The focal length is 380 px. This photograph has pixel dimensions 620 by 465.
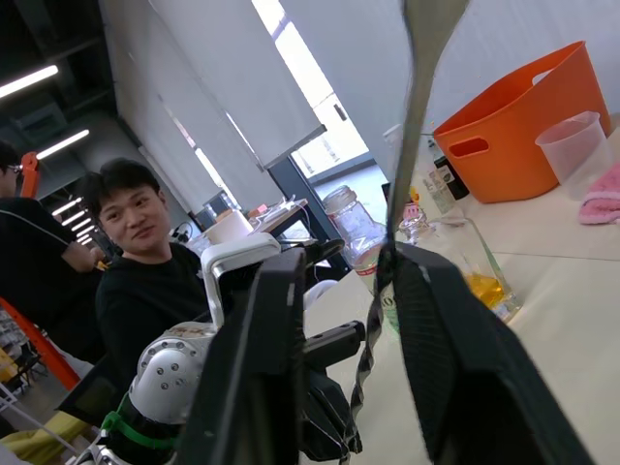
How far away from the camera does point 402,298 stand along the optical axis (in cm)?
8.4

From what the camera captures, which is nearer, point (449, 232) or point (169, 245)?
point (449, 232)

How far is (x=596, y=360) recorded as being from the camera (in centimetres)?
28.7

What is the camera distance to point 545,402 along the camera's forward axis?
0.055 metres

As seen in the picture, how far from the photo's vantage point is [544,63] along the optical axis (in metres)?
0.652

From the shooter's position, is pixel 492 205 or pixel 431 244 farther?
pixel 492 205

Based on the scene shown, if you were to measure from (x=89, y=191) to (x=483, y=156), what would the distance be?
0.822 m

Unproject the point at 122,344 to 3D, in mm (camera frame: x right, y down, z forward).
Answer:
(-422, 262, 852)

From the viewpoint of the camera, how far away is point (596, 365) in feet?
0.932

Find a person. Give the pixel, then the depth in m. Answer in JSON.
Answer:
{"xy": [146, 282], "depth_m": 0.914}

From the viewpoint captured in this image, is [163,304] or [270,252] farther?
[163,304]

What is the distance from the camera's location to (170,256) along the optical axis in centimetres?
97.8

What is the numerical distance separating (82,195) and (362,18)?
34.81 inches

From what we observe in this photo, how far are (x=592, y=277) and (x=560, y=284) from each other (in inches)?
1.09

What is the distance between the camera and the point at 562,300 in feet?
1.179

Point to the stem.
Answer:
(419,116)

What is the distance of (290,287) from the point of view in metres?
0.071

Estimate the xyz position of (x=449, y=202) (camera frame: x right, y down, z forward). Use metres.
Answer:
(0.233, -0.042, 0.632)

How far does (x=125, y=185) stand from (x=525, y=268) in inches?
32.42
